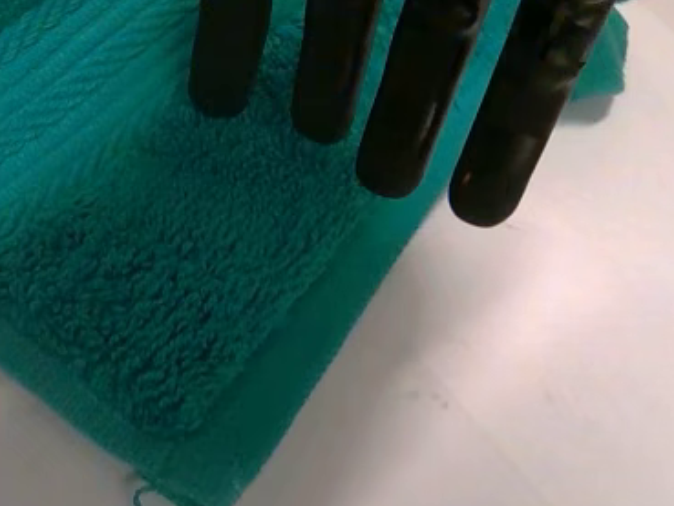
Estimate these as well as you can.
Find the distance between the point at (671, 335) and the camera. Measure in mm. 231mm
I'd like the distance from the camera to the point at (379, 450). Measure in mm. 147mm
What's the depth to the point at (645, 386) (mm)? 207mm
In terms of distance to the camera, which is greater: the point at (59, 269) or the point at (662, 137)? The point at (662, 137)
Is the point at (240, 481) nearer to the camera than the point at (643, 196), or the other way round? The point at (240, 481)
I'm wondering how far the point at (379, 450) is from the point at (240, 481). Measure in mm. 33mm
